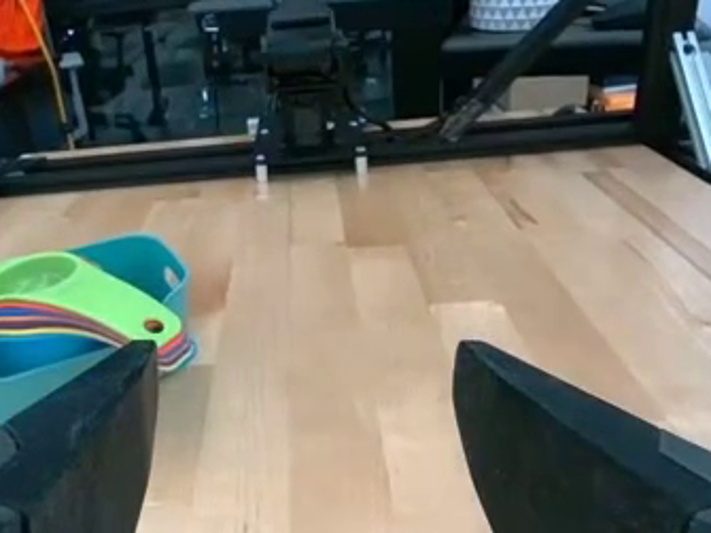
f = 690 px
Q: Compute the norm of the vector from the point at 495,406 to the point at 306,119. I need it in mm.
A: About 667 mm
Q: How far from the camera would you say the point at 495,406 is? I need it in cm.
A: About 9.6 cm
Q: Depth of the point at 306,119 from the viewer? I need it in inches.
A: About 28.9 in
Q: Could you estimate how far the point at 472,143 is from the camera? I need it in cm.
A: About 76.8 cm
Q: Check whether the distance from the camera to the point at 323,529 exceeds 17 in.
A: No
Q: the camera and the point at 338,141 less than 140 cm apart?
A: Yes
